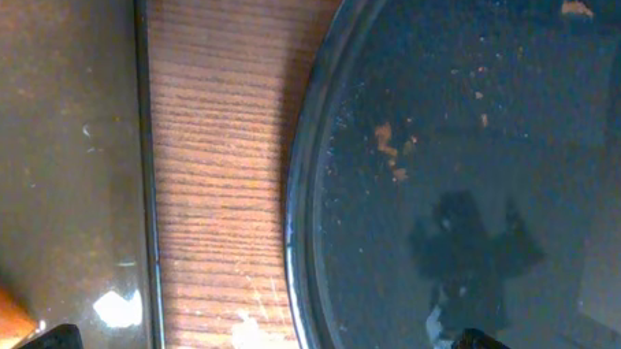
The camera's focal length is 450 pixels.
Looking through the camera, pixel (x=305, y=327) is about 18.0 cm away.
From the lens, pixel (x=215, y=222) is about 18.8 cm away.
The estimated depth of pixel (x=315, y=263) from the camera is 18.9 cm.
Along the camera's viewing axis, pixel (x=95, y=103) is 16.8 cm out.
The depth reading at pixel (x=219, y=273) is 19.1 cm.
